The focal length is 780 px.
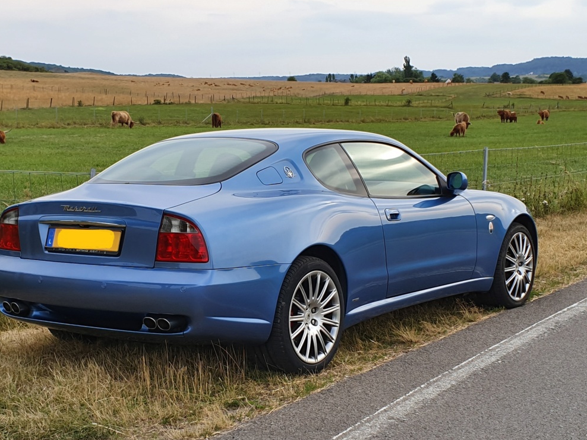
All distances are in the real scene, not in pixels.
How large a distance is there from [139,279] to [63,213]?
2.16 feet

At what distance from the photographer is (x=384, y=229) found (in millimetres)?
5191

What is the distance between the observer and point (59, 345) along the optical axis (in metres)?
5.23

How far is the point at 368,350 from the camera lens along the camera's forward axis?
17.3 feet

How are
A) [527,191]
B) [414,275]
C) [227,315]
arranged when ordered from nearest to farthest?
1. [227,315]
2. [414,275]
3. [527,191]

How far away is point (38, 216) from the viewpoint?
4.46 meters

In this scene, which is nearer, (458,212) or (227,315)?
(227,315)

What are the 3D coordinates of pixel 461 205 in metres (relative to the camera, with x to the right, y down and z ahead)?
(1.31, -0.12, 6.06)

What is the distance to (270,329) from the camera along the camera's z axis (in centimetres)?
439

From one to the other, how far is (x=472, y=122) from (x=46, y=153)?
44.9m

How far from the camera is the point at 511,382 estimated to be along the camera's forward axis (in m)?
4.53

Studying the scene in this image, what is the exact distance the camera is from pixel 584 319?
19.9ft

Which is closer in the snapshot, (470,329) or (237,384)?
(237,384)

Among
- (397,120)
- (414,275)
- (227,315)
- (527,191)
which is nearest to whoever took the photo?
(227,315)

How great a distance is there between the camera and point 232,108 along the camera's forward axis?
77.9 metres

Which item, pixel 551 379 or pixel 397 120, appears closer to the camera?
pixel 551 379

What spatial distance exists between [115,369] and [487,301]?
3315 millimetres

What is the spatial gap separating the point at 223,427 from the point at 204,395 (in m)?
0.46

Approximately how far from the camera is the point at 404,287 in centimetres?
547

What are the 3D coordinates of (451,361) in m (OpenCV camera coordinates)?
(1.02, 0.91, 4.97)

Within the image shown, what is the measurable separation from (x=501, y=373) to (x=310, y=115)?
66.3 metres

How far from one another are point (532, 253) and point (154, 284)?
13.1 feet

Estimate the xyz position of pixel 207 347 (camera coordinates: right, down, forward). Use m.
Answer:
(-0.56, 0.83, 5.04)
